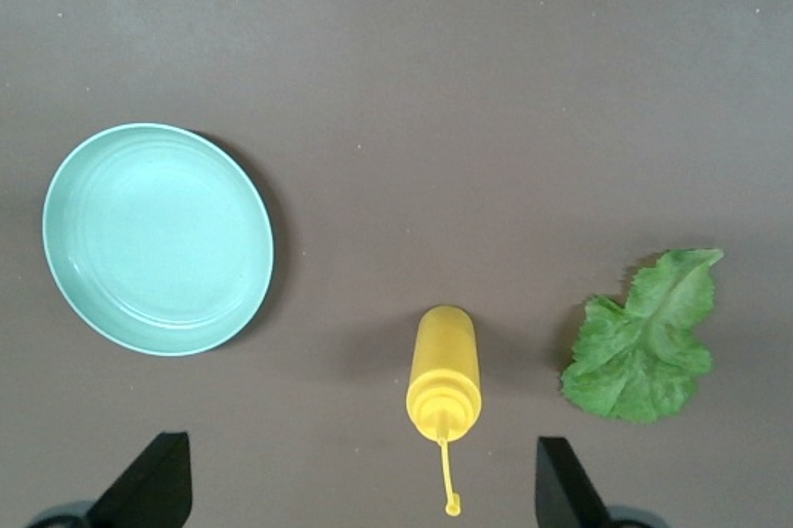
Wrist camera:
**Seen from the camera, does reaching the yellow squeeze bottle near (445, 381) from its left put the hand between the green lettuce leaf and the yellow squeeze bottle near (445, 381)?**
No.

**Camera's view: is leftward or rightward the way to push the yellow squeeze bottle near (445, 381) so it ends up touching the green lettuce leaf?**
Rightward.

